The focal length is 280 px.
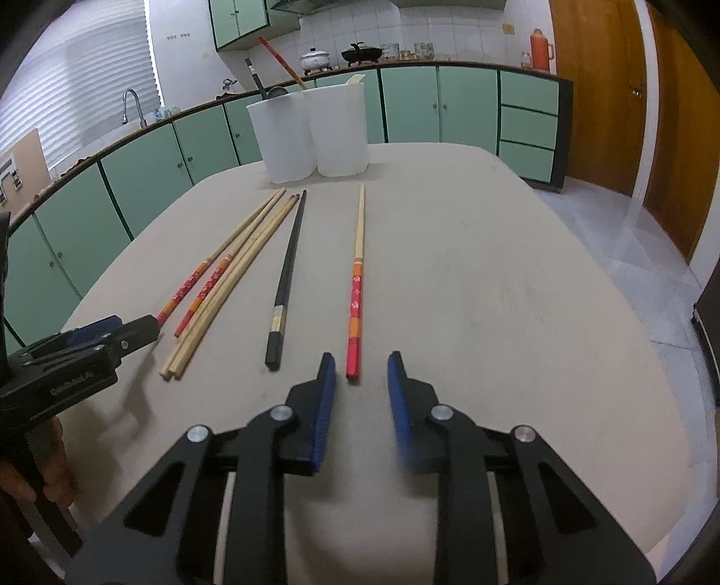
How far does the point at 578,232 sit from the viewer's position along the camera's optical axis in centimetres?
105.1

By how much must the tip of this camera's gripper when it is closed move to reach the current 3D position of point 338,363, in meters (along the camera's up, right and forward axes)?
(0.003, -0.013, 0.004)

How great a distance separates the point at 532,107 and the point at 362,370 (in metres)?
1.77

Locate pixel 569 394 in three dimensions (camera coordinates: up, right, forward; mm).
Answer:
(-48, 100, 99)

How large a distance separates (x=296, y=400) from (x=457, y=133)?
1.79 meters

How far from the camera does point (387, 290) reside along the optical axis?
0.551ft

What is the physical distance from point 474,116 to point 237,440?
5.890 ft

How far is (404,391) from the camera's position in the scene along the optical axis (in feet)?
0.29

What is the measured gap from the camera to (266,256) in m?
0.21

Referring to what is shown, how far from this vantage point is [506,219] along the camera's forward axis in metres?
0.22

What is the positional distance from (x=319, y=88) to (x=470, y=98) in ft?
4.91

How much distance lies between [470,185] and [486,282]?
16.7 centimetres

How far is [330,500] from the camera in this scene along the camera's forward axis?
0.278 feet

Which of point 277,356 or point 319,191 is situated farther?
point 319,191

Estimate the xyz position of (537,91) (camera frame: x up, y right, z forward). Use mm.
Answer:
(1158, 1002, 998)

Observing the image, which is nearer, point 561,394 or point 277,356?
point 561,394

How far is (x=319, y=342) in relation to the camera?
0.14 meters

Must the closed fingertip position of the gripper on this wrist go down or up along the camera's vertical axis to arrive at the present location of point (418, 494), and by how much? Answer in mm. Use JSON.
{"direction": "down", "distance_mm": 39}

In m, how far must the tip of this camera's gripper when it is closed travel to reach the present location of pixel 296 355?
0.04

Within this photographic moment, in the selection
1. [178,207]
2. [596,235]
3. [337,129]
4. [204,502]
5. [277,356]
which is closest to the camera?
[204,502]

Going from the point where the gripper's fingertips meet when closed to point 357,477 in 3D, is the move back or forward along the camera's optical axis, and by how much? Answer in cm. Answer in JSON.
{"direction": "back", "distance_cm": 3.8}

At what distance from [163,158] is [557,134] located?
2254 mm

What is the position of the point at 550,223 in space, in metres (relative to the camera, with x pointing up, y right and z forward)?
(0.065, 0.173, 0.205)

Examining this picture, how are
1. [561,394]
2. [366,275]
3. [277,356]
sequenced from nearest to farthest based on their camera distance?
1. [561,394]
2. [277,356]
3. [366,275]

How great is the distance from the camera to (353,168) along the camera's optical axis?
330mm

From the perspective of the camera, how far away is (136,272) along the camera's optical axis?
9.53 inches

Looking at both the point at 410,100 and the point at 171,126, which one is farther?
the point at 410,100
